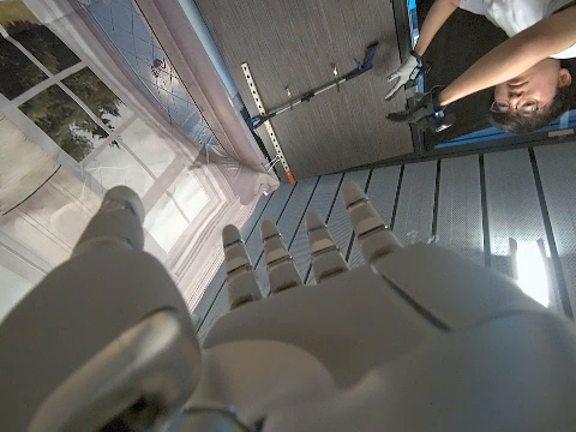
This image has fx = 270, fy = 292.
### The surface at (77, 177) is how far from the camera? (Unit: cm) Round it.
That's 44 centimetres.

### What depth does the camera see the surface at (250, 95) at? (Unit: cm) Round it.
Somewhere near 178 centimetres.

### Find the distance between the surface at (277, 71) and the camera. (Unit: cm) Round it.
165 centimetres from the camera.

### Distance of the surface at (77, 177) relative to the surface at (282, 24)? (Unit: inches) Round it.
That's roughly 56 inches.

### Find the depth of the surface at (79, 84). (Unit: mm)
Close to 467 millimetres.

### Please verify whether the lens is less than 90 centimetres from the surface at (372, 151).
No.

